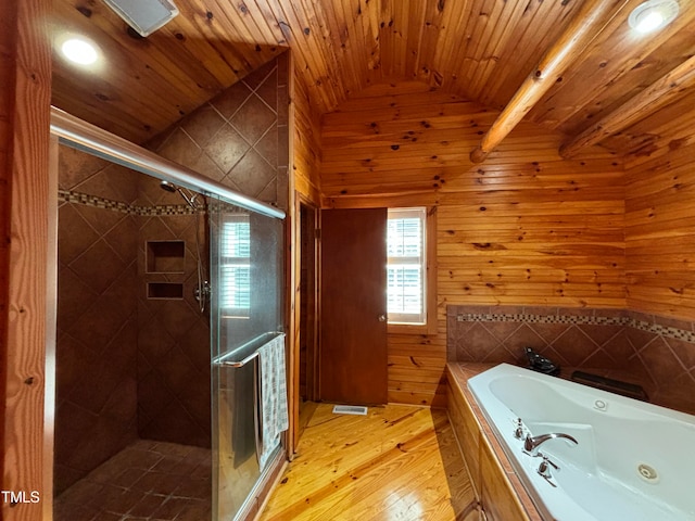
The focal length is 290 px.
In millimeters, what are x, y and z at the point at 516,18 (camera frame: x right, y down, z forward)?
(1018, -1456, 1740)

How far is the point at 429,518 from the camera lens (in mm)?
1576

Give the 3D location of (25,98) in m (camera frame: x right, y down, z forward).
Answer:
(-0.62, -0.31, 0.56)

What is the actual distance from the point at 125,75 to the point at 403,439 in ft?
10.2

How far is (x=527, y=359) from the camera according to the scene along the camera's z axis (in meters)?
2.60

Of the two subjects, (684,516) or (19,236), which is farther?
(684,516)

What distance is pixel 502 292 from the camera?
8.75ft

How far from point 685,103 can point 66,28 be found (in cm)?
354

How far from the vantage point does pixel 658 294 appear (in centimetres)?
217

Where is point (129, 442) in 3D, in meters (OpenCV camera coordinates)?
(-1.62, 1.35, 2.15)

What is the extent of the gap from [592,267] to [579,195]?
644mm

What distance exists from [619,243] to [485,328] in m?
1.34

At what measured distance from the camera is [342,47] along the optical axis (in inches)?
85.9

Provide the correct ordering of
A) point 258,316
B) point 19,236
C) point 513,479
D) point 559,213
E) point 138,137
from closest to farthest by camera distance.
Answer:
point 19,236 → point 513,479 → point 258,316 → point 138,137 → point 559,213

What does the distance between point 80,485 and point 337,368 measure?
1.89 meters

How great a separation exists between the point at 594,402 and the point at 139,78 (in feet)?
11.5

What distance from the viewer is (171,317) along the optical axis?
7.18 feet

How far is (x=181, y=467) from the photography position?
1.95 metres

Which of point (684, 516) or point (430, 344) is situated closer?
point (684, 516)

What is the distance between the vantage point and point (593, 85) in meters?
1.94

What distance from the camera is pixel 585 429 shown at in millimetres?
1819

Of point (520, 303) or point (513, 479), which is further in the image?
point (520, 303)

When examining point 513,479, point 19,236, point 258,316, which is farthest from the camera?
point 258,316
